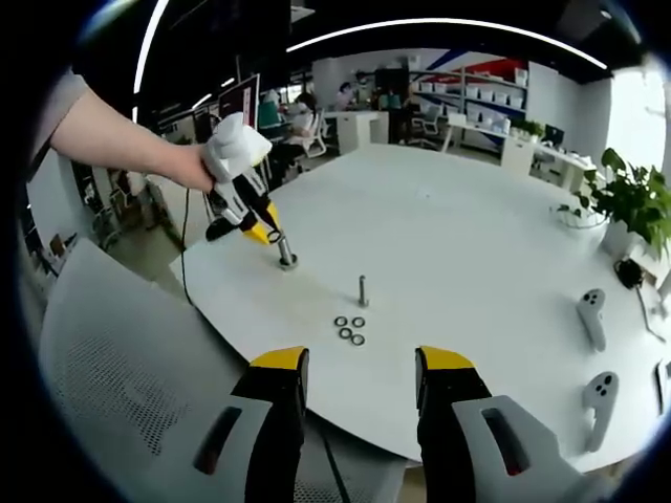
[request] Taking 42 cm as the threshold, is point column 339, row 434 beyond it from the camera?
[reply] nope
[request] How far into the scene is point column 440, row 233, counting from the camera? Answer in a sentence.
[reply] From where the picture was taken, point column 440, row 233 is about 46.4 cm away.
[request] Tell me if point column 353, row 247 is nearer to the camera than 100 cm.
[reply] yep
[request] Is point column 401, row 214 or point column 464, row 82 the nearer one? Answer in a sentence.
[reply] For point column 401, row 214 versus point column 464, row 82, closer to the camera is point column 401, row 214.
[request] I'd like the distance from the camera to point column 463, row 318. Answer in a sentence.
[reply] The camera's distance to point column 463, row 318 comes out to 29.5 cm.
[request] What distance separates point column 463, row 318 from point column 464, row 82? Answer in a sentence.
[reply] Between point column 463, row 318 and point column 464, row 82, the distance is 564.7 cm.
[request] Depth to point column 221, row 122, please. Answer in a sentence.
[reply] Point column 221, row 122 has a depth from the camera of 19.9 cm.
